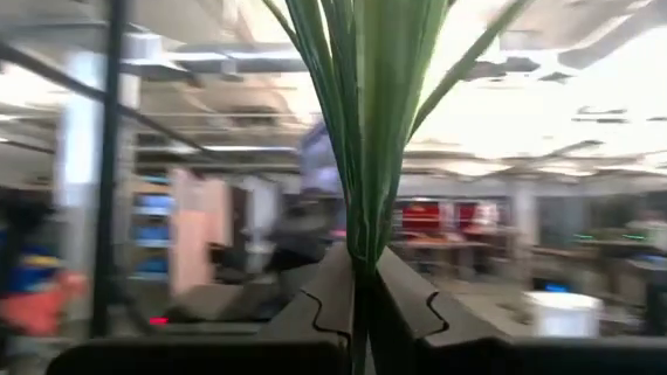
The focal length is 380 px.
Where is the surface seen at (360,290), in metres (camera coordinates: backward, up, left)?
(-0.090, -0.024, -0.006)

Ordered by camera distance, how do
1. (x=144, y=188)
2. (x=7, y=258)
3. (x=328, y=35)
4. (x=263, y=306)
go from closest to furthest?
(x=328, y=35) < (x=7, y=258) < (x=263, y=306) < (x=144, y=188)

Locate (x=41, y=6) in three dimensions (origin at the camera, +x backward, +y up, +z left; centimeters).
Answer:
(-285.0, 139.4, 224.4)

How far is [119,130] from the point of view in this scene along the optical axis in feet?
2.097

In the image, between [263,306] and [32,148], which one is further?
[32,148]

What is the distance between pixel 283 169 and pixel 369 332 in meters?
4.620

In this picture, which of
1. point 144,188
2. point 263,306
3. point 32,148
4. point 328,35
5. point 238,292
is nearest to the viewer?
point 328,35

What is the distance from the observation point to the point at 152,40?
3.332m

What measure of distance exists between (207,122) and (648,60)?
164.67 inches

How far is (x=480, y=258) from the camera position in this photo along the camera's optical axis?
4456mm

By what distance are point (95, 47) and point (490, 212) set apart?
4.333 m

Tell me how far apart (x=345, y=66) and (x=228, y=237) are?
13.439ft

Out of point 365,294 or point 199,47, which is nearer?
point 365,294

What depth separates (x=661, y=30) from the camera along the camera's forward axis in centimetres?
303.0

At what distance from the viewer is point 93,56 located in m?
3.188

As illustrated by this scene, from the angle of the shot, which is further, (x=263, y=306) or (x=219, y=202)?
(x=219, y=202)

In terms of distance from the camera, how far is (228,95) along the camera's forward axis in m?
4.018

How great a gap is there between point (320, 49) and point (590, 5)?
143.48 inches

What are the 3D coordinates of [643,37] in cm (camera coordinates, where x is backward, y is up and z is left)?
(-306.0, 117.8, -243.2)

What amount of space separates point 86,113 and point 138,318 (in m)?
3.279

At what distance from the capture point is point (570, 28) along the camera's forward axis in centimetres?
303.2

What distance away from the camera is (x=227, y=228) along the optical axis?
4011mm

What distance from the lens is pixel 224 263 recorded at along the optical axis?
3868mm
